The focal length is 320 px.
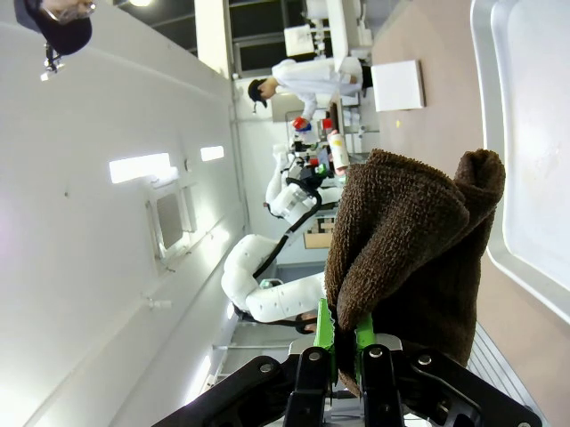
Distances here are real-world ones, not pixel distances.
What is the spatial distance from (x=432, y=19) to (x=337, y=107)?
177.8 centimetres

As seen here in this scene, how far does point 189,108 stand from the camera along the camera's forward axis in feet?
12.632

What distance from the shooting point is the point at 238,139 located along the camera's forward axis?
19.963ft

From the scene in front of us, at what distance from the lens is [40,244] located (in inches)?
59.17

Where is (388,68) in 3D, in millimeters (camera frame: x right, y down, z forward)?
(233, -331, 618)

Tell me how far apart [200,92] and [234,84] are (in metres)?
1.960

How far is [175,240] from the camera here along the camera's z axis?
324.9cm

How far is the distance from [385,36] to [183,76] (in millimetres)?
3517

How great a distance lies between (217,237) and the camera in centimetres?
463.3

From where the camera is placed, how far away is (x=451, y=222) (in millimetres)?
105

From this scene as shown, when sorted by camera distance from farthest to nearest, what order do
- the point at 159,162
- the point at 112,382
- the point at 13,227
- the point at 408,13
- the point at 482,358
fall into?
1. the point at 159,162
2. the point at 112,382
3. the point at 13,227
4. the point at 408,13
5. the point at 482,358

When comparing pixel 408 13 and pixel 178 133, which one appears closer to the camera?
pixel 408 13

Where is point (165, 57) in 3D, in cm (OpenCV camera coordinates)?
(-128.7, -185.8, 316.0)

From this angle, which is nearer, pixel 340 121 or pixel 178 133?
pixel 340 121

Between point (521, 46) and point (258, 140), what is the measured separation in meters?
6.095

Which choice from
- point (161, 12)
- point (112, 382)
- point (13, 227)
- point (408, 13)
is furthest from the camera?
point (161, 12)

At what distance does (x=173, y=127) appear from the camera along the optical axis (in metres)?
3.380

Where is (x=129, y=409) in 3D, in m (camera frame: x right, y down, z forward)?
(-1.175, 1.456, 2.055)

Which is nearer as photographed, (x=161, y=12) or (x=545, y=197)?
(x=545, y=197)

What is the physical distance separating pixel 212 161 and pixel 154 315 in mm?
2568

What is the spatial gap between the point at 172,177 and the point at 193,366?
211.0 cm

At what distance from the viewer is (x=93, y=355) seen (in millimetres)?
1823

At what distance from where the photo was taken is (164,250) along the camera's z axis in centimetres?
295.0
